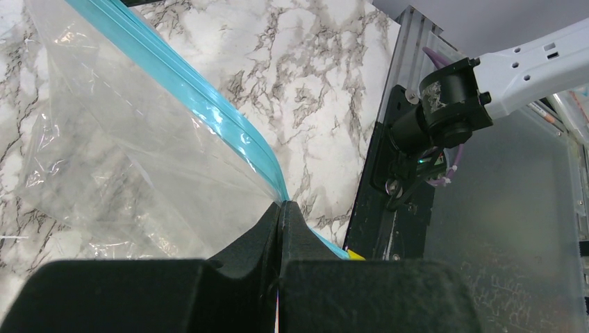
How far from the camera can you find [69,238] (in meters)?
0.26

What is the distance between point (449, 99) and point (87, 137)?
1.274ft

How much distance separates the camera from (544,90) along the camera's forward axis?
1.017 feet

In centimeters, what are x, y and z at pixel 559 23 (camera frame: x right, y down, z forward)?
(47.3, -26.4, 53.8)

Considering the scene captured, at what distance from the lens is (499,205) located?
530 millimetres

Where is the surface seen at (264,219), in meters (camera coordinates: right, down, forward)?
(-0.013, 0.019, 0.115)

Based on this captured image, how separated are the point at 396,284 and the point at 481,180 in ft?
1.94

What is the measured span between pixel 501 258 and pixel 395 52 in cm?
39.4

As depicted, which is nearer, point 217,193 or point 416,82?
point 217,193

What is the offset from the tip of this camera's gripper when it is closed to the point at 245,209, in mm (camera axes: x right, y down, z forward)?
(-47, 23, 170)

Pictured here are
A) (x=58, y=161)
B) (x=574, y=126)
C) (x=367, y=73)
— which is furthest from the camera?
(x=574, y=126)

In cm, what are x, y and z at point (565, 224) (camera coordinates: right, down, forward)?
(54.1, 10.9, 60.1)

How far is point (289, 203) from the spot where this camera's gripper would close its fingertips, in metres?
0.01

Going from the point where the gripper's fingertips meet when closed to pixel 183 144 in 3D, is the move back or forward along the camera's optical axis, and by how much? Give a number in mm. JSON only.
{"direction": "forward", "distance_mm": 162}

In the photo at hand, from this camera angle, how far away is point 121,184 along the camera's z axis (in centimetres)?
29.2

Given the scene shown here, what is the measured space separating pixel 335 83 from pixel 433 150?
177 mm

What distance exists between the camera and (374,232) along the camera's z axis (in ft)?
1.30

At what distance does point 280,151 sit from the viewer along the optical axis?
0.38 metres

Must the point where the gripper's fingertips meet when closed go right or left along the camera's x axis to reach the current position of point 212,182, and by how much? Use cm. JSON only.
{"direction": "left", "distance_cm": 8.1}

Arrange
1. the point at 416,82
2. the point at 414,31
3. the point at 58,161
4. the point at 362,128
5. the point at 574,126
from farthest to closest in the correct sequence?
the point at 574,126
the point at 414,31
the point at 416,82
the point at 362,128
the point at 58,161

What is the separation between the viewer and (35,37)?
300mm

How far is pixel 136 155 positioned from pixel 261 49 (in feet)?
0.72

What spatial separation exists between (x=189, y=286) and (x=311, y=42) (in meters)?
0.48

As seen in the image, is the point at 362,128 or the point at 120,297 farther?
the point at 362,128

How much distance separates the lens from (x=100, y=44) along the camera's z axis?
0.31 metres

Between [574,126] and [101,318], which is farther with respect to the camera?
[574,126]

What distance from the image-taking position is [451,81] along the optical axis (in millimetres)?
348
